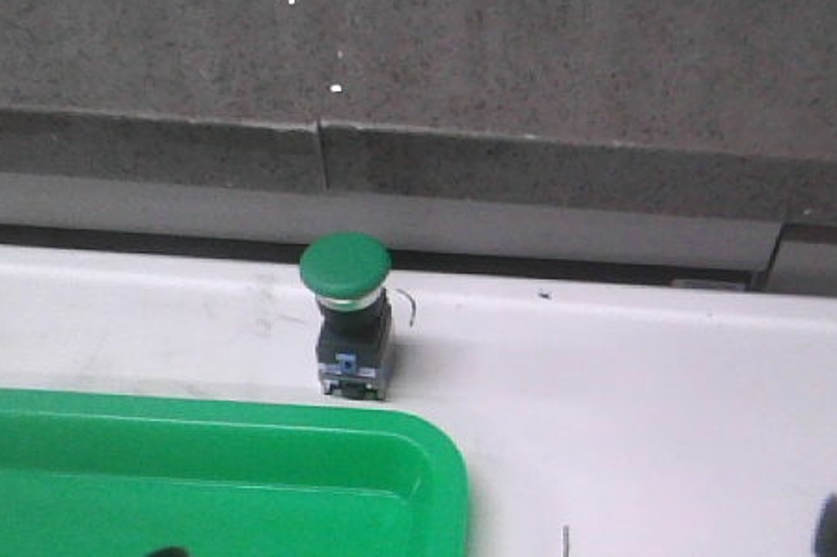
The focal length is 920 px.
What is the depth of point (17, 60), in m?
0.442
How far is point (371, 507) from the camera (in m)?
0.393
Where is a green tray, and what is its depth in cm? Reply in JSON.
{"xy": [325, 513], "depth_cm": 39.0}
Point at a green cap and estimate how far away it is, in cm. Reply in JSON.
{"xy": [345, 265], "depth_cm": 38.4}
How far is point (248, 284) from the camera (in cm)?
48.1
